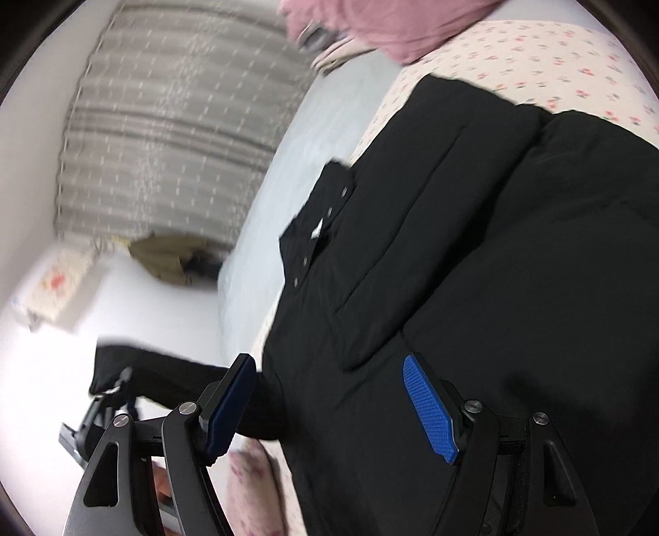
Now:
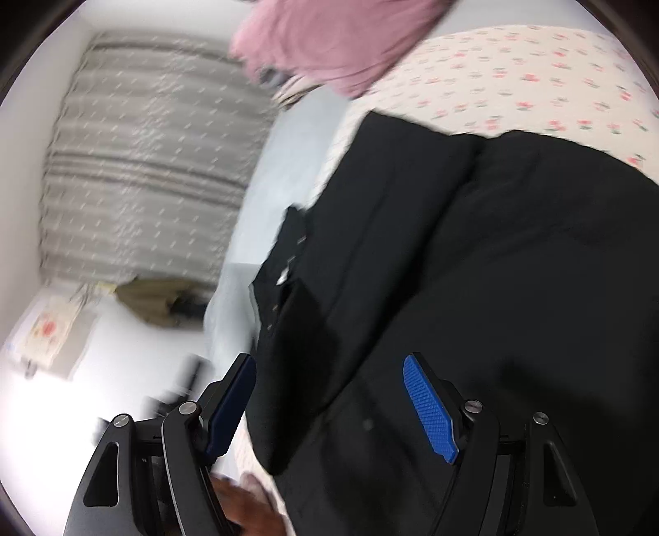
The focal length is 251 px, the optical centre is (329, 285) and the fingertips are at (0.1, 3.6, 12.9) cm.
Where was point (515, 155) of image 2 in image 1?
[578, 130]
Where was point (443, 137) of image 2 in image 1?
[510, 104]
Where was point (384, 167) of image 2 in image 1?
[447, 123]
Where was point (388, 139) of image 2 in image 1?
[452, 98]
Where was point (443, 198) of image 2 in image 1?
[511, 156]
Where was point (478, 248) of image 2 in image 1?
[545, 205]
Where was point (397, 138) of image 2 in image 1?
[462, 98]
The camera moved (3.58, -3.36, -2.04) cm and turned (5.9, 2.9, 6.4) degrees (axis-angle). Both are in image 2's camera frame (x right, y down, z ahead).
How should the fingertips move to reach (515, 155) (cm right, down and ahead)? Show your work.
Match in image 1: (578, 130)
Lens distortion: too large to triangulate
Estimated depth ≈ 13.4 cm
Right of the camera ≈ 14.5 cm
Down from the camera ≈ -10.1 cm
Offset = (right, down, depth) - fingertips = (14.5, -10.1, 13.4) - (0.1, 3.6, 12.9) = (14.4, -13.7, 0.5) cm
If I closed now, would that point be between the fingertips? no
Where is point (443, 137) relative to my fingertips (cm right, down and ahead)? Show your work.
Match in image 1: (510, 104)
Lens distortion: too large to triangulate
Estimated depth ≈ 18.1 cm
Right of the camera ≈ 10.3 cm
Down from the camera ≈ -13.5 cm
Offset = (right, down, depth) - fingertips = (10.3, -13.5, 18.1) - (0.1, 3.6, 12.9) = (10.2, -17.1, 5.2) cm
If I closed now, would that point be between the fingertips? no
